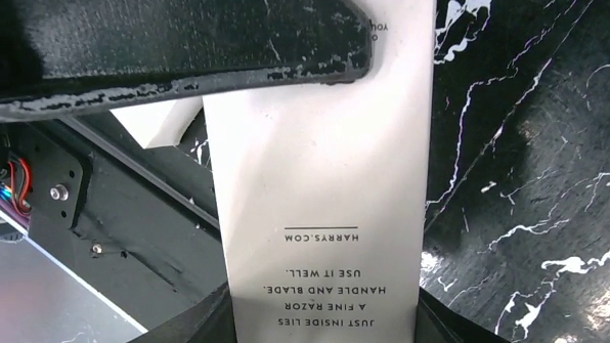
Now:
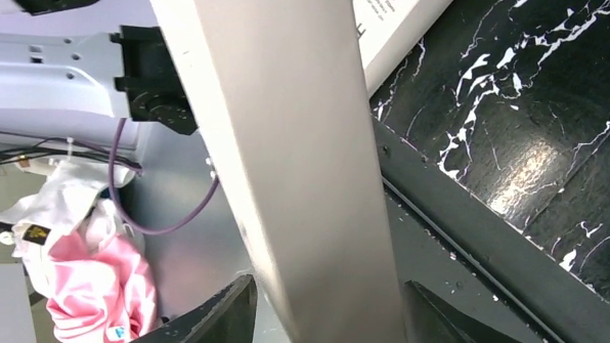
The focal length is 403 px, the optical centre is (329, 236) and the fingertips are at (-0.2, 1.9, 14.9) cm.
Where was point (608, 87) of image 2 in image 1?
[448, 144]
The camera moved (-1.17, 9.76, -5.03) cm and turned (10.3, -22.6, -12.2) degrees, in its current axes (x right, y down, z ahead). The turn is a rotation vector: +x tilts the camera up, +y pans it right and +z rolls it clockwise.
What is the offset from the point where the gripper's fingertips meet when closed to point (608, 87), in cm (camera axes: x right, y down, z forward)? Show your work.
Match in image 1: (448, 144)
Lens distortion: small
Without the rotation = (448, 144) rotated by (-10.3, 22.6, 12.2) degrees = (664, 258)
Parallax in y = 258 − 87 = 171 px
Pixels from centre = 258 − 236 = 22 px
Depth = (focal length × move down − pixels from centre × move ahead) ÷ parallax = (403 × 9.76 − 22 × (-5.03)) ÷ 171 = (3933.28 − (-110.66)) ÷ 171 = 4043.94 ÷ 171 = 23.6 cm
Right of the camera ≈ 16.6 cm
Down from the camera ≈ -8.9 cm
Offset = (right, down, depth) − fingertips = (16.6, -8.9, 23.6) − (-0.2, 1.9, 14.9) = (16.8, -10.8, 8.7) cm
If I closed now, would that point be between the fingertips? no
